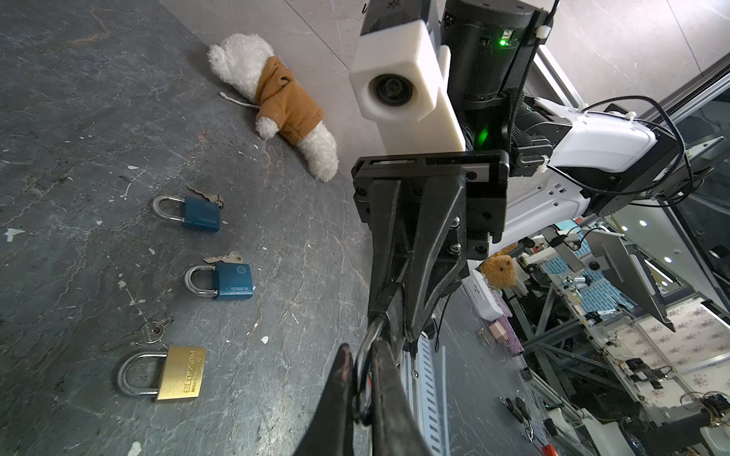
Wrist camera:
**Question:** Calculate the gripper-frame translation, excluding approach, that aligns the gripper with the brass padlock seen at (179, 373). (Unit: centimetres) No need to be exact. Tell me briefly.
**Answer:** Translate 14 cm to the left and 10 cm down.

**Question:** What is the current distance between the fingertips and the shackle seen at (371, 335)? (Unit: centimetres) No need to be exact. Tell me briefly.
**Answer:** About 1 cm.

**Question:** If we only count the gripper's forward direction, how far is the brass padlock seen at (179, 373) from the fingertips? (Unit: centimetres) No need to be exact. Tell me briefly.
**Answer:** 6 cm ahead.

